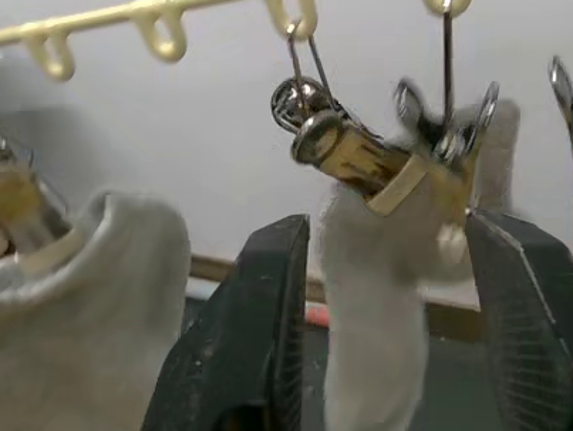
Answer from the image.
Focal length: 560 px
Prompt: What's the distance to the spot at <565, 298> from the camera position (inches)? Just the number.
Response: 2.7

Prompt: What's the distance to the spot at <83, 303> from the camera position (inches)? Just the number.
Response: 6.4

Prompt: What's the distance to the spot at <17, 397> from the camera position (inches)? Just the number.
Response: 6.5

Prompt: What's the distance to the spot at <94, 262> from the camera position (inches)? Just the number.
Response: 6.3

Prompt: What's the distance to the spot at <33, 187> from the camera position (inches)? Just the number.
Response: 6.3

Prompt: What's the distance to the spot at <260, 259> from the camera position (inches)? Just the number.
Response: 3.3

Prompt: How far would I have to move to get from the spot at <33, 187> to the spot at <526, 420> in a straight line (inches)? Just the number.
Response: 5.5

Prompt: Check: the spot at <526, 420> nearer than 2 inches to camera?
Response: no

